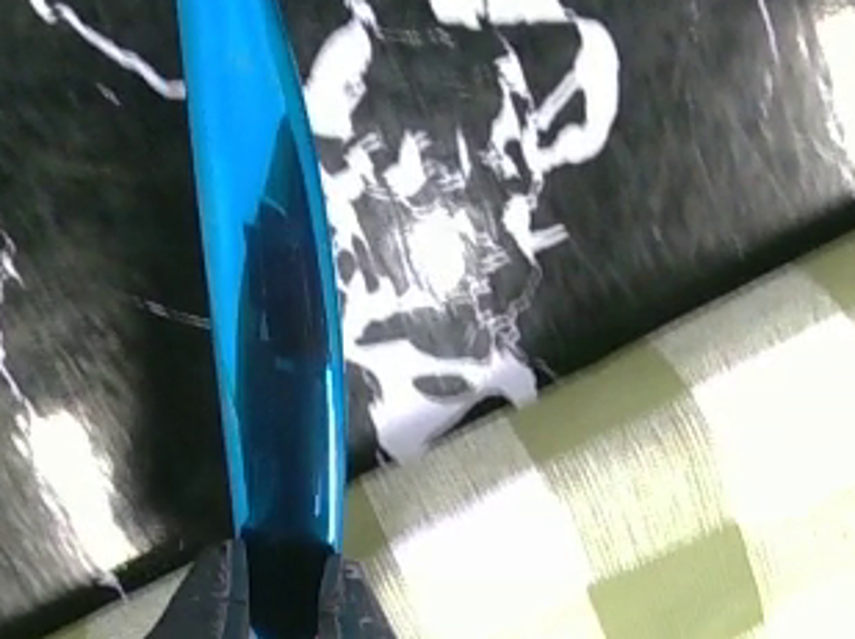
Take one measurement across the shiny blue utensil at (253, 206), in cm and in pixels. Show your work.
Physical span ≈ 1.5 cm
Opposite edges: (201, 211), (322, 200)
Span in the image = sqrt((322 - 201)^2 + (211 - 200)^2) = 121 px
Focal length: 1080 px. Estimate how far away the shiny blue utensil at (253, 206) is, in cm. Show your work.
Distance = focal length * physical span / span in the image = 1080 * 1.5 / 121 = 13.4 cm
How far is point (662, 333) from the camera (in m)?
0.17
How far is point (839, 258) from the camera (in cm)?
16.3
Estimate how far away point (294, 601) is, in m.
0.14
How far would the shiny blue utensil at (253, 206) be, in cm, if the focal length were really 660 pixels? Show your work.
Distance = focal length * physical span / span in the image = 660 * 1.5 / 121 = 8.2 cm
